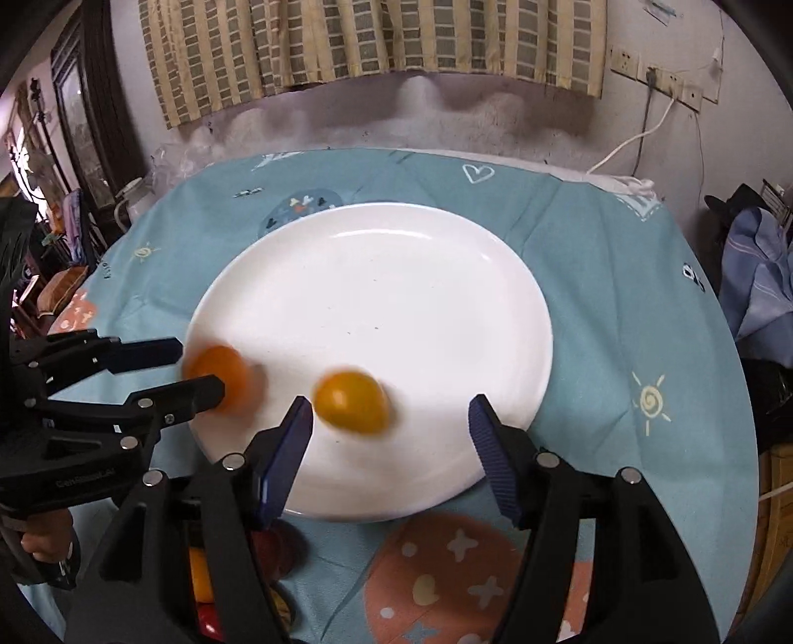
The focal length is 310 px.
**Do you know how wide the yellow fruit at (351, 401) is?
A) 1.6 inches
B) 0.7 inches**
A

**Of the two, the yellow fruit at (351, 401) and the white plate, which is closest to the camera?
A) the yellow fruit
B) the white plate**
A

